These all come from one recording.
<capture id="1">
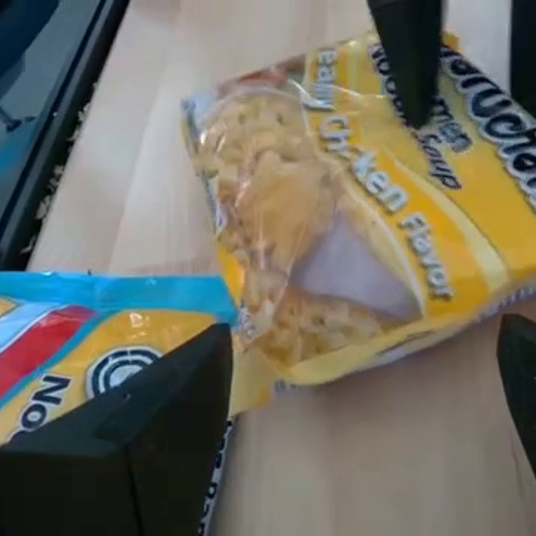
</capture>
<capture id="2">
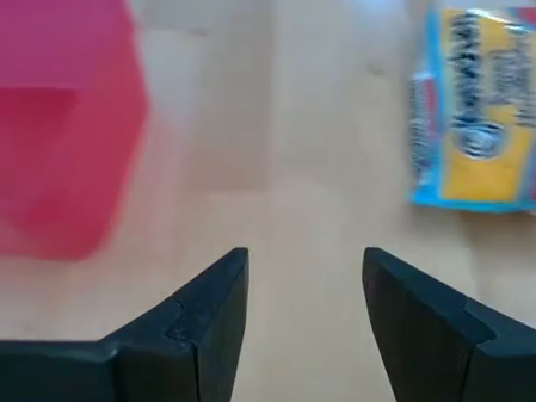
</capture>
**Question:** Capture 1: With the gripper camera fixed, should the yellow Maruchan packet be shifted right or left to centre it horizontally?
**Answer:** left

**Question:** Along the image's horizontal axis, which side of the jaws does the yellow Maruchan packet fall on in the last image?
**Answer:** right

